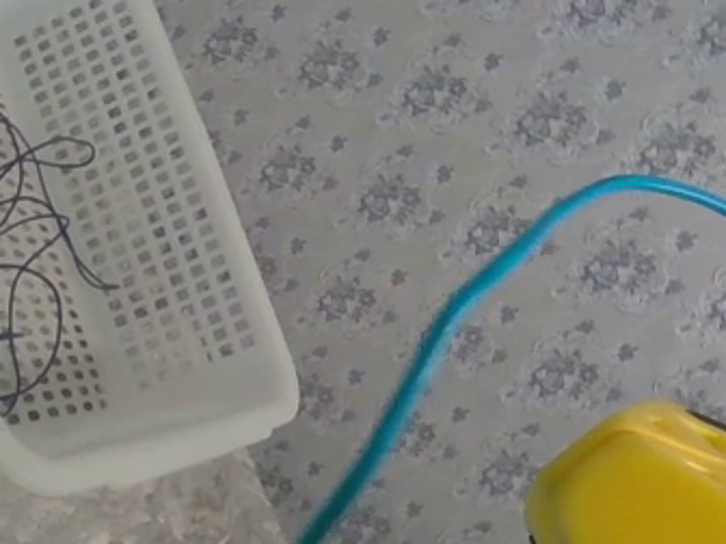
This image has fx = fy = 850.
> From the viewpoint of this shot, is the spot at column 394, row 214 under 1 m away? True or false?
True
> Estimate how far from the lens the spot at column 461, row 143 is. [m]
0.653
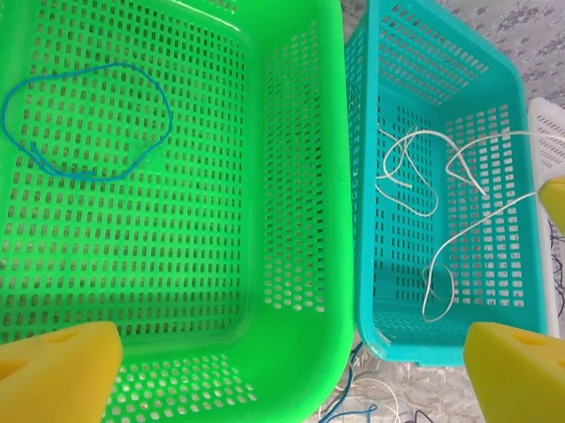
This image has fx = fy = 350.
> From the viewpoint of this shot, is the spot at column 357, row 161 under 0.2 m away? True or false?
False
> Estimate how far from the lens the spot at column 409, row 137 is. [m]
0.454
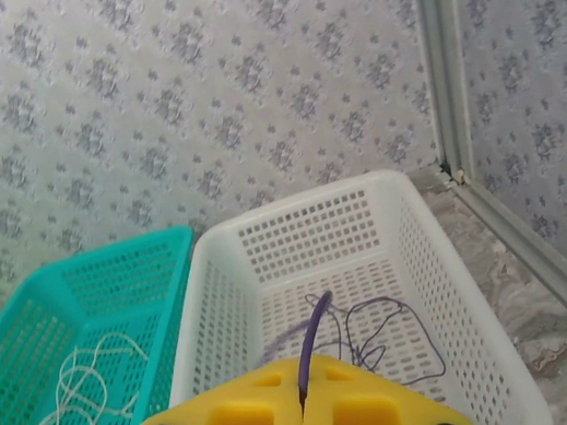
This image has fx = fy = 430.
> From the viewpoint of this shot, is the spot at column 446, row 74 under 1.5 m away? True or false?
True
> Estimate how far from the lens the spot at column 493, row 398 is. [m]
0.305
